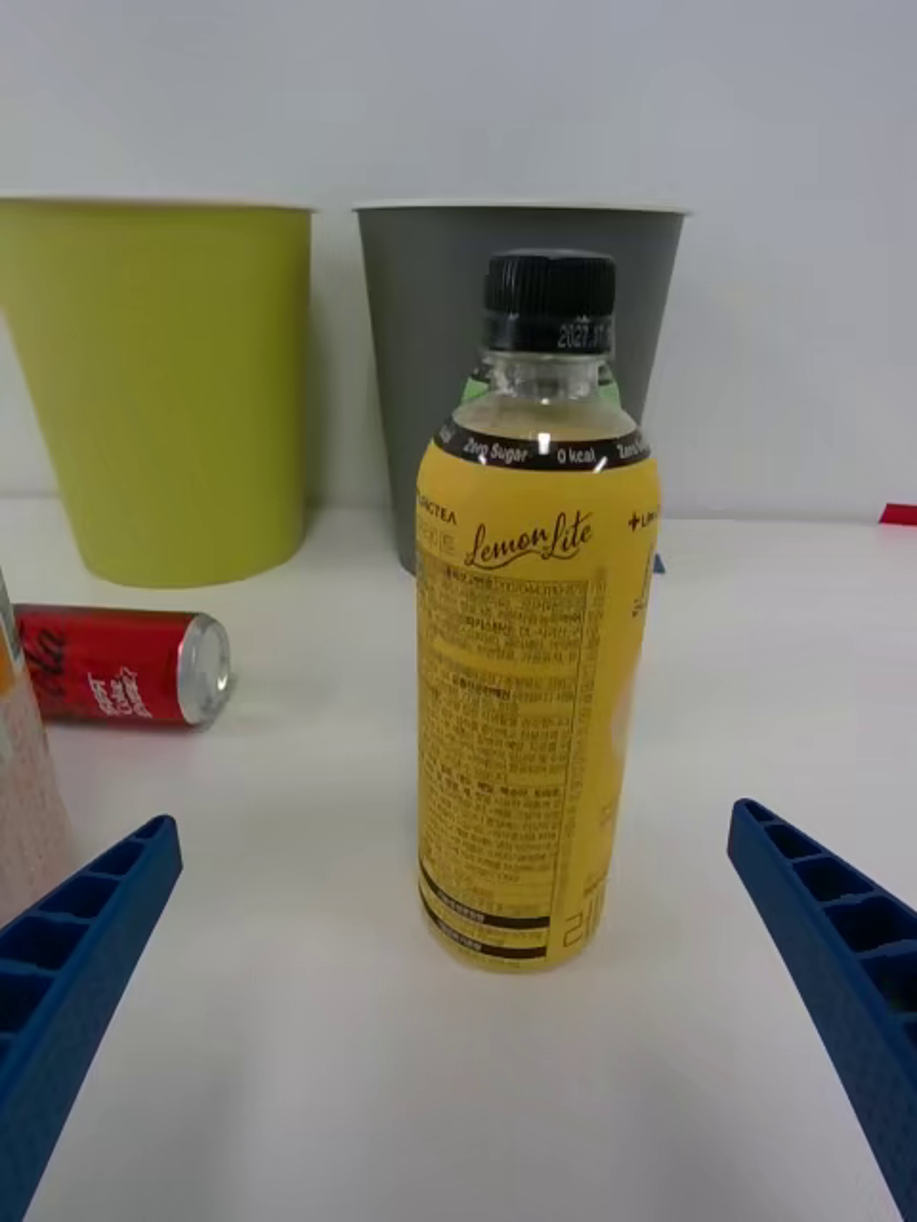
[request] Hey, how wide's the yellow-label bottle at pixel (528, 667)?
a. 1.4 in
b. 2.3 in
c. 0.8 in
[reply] b
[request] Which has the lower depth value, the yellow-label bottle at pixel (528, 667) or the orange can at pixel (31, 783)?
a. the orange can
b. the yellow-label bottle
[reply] b
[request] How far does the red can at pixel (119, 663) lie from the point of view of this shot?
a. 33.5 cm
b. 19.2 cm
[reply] a
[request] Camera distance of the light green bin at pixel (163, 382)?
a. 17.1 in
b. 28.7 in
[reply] a
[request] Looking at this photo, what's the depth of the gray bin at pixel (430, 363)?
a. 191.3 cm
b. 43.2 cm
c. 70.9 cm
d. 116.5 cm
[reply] b
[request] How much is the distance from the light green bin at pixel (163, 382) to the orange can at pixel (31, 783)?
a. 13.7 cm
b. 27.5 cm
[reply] b
